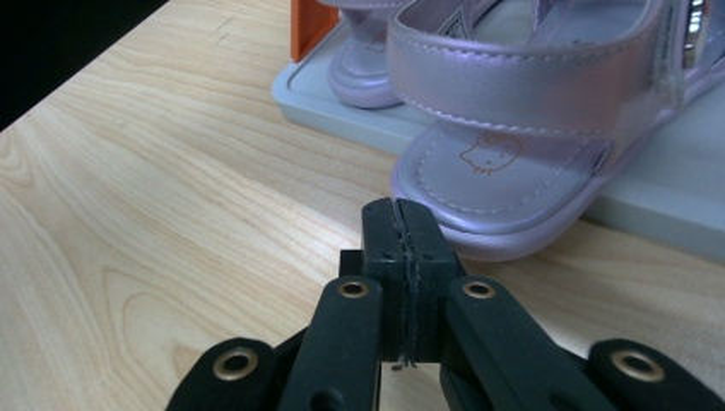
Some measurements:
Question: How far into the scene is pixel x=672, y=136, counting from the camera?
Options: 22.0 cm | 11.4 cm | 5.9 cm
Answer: 11.4 cm

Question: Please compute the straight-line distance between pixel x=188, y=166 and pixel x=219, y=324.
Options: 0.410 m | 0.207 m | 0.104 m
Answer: 0.104 m

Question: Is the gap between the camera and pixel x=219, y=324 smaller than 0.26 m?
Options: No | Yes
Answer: Yes

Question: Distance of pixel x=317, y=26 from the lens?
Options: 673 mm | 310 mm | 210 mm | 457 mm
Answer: 210 mm

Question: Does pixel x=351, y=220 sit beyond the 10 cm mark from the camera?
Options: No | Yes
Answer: Yes

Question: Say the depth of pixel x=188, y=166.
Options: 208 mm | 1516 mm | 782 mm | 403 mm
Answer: 208 mm

